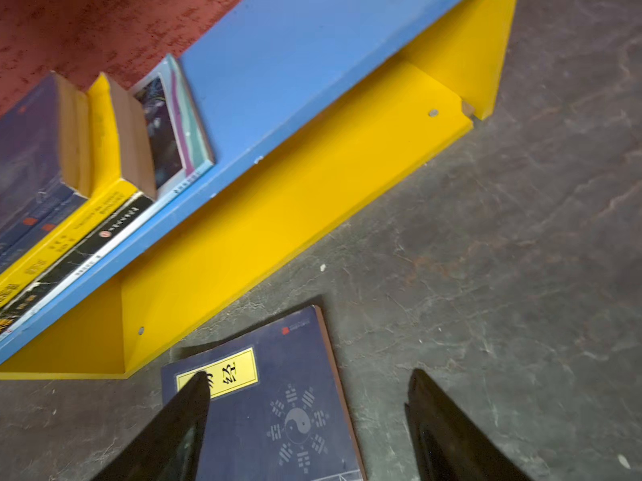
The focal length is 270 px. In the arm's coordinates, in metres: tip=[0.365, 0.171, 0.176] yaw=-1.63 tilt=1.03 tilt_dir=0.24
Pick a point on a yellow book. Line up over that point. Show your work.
Yellow book: at (122, 166)
Going straight down, the gripper lands at: (389, 388)
Gap right in the picture ≈ -0.122 m
Gap up in the picture ≈ 0.124 m
Picture right, in the arm's axes = (cos(yaw), sin(yaw)) = (cos(-1.63), sin(-1.63)) = (-0.059, -0.998)
Picture up, in the arm's axes = (-sin(yaw), cos(yaw)) = (0.998, -0.059)
Move = gap right · picture right + gap up · picture up = -0.122 · (-0.059, -0.998) + 0.124 · (0.998, -0.059) = (0.131, 0.114) m
Target = tip + move = (0.365, 0.171) + (0.131, 0.114) = (0.496, 0.285) m
Length of the move = √(0.131² + 0.114²) = 0.174 m
Lined up already (within 0.02 m)? 0.174 ≥ 0.02, so no
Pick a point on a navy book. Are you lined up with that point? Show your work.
Navy book: at (24, 171)
Going straight down, the gripper lands at: (389, 388)
Gap right in the picture ≈ -0.195 m
Gap up in the picture ≈ 0.129 m
Picture right, in the arm's axes = (cos(yaw), sin(yaw)) = (cos(-1.63), sin(-1.63)) = (-0.059, -0.998)
Picture up, in the arm's axes = (-sin(yaw), cos(yaw)) = (0.998, -0.059)
Move = gap right · picture right + gap up · picture up = -0.195 · (-0.059, -0.998) + 0.129 · (0.998, -0.059) = (0.140, 0.187) m
Target = tip + move = (0.365, 0.171) + (0.140, 0.187) = (0.505, 0.358) m
Length of the move = √(0.140² + 0.187²) = 0.234 m
Lined up (within 0.02 m)? 0.234 ≥ 0.02, so no
